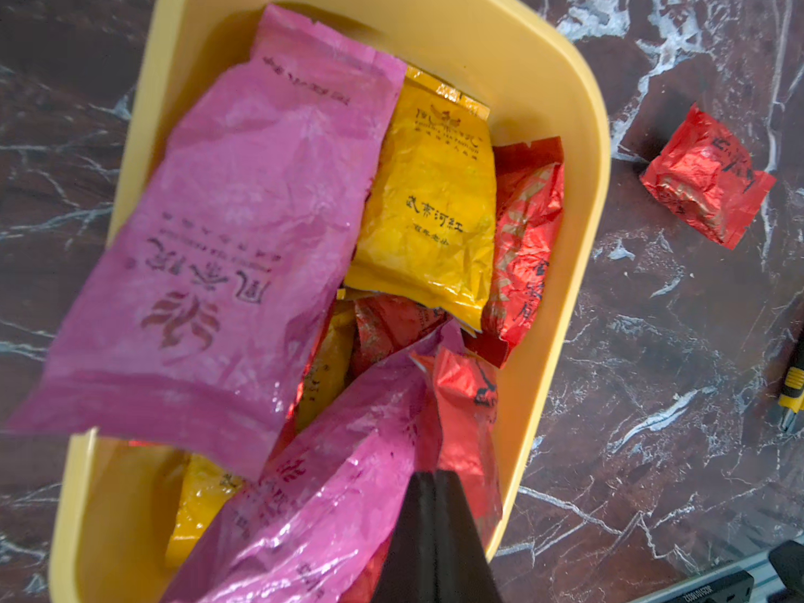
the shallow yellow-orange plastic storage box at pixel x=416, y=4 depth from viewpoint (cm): 13
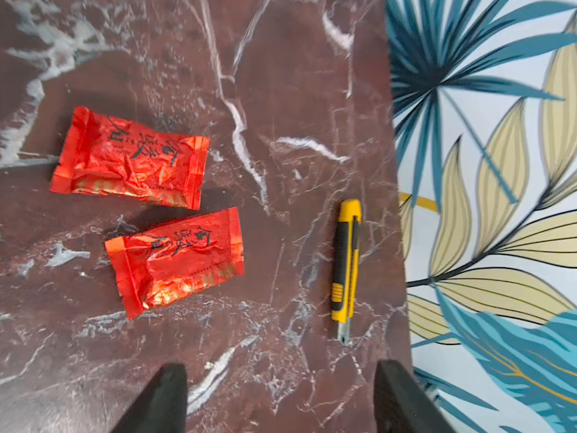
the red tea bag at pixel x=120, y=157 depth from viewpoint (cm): 24
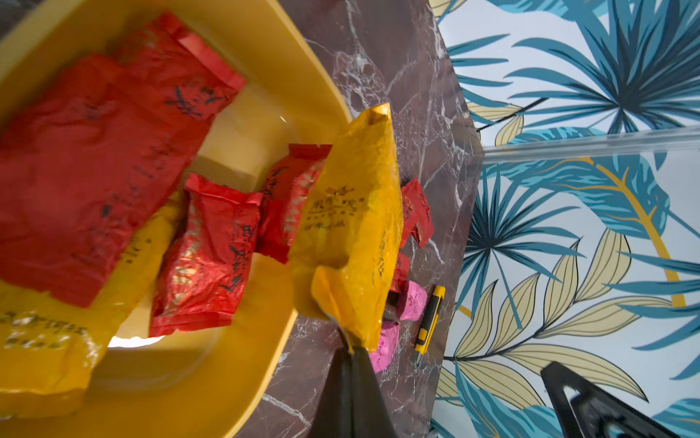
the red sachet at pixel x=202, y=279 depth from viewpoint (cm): 16
